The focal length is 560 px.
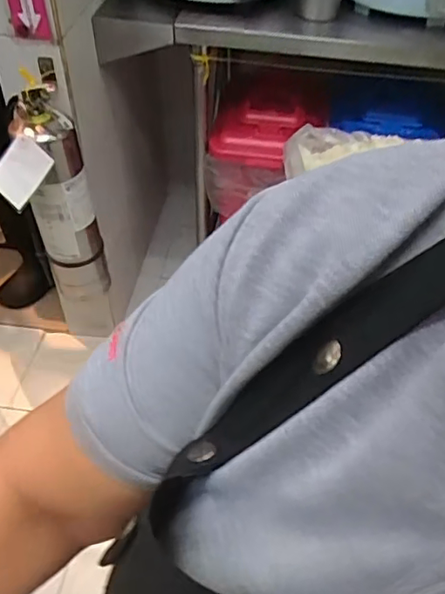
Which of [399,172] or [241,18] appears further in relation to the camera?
[241,18]

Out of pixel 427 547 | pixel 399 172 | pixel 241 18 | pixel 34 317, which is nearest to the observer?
pixel 427 547

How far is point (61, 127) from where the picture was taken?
45.45 inches

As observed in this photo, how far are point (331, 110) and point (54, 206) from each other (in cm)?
76.1

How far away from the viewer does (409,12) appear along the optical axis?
143.5 cm

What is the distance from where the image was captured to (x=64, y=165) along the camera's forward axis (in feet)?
4.004

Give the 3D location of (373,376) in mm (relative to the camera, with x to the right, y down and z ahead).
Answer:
(52, 27, 192)

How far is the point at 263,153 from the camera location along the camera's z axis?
1512 mm

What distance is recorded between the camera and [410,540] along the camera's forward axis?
0.174m

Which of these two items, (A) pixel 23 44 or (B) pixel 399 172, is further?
(A) pixel 23 44

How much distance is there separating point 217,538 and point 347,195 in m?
0.149

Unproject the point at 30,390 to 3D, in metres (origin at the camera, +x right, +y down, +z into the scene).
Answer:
(-0.528, 0.261, 1.556)

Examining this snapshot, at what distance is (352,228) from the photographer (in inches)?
8.33

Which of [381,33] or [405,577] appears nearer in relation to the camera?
[405,577]

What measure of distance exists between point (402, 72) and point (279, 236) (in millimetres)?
1350

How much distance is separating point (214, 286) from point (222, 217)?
1.426 m

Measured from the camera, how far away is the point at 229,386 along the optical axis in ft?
0.778

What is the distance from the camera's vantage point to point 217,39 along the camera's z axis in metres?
1.355

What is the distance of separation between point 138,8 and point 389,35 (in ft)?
1.909

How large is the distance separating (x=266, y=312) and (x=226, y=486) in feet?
0.250

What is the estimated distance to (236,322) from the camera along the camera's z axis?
0.232m

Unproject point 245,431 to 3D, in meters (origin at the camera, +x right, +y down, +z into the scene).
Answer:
(0.010, 0.056, 0.231)

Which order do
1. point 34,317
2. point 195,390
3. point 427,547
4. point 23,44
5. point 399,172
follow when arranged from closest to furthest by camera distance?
point 427,547 → point 399,172 → point 195,390 → point 23,44 → point 34,317
